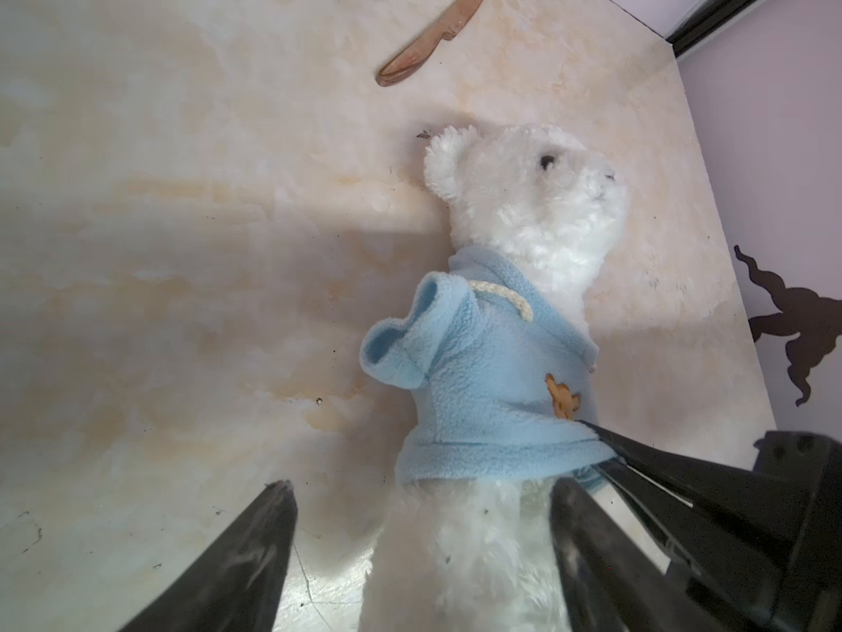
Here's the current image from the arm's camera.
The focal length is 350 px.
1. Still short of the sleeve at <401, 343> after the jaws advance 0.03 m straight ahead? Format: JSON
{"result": true}
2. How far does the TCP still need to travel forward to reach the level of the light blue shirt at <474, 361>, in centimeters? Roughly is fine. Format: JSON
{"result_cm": 7}
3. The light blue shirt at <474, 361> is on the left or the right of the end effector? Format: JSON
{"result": "right"}
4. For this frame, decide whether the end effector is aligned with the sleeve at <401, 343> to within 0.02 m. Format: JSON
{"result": true}
